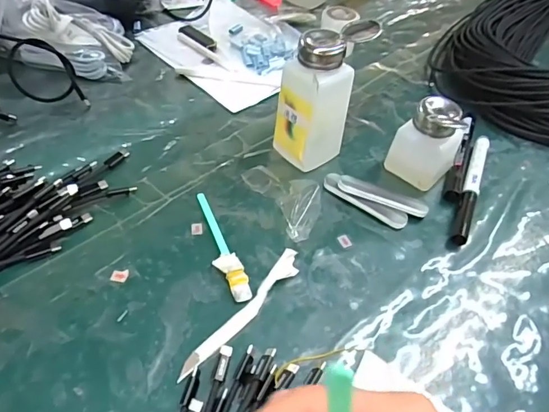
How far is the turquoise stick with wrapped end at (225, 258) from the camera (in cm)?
37.3
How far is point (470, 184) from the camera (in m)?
0.429
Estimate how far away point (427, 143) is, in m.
0.402
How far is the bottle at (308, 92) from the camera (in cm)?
41.3
